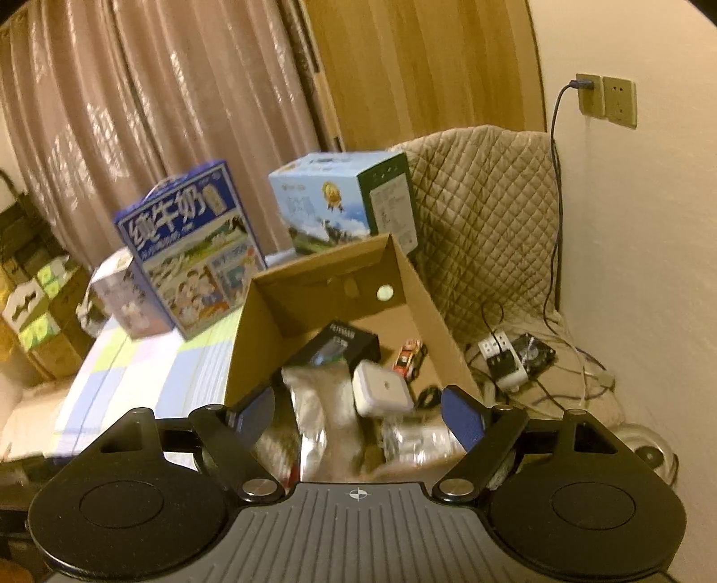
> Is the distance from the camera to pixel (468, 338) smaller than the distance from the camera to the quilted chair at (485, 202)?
no
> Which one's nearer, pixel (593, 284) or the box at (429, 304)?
the box at (429, 304)
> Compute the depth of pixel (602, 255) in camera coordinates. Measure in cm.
around 60.5 cm
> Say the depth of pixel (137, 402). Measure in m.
around 0.512 m
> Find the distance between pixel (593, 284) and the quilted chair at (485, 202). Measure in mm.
around 337 mm
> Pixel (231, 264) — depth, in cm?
around 62.1 cm
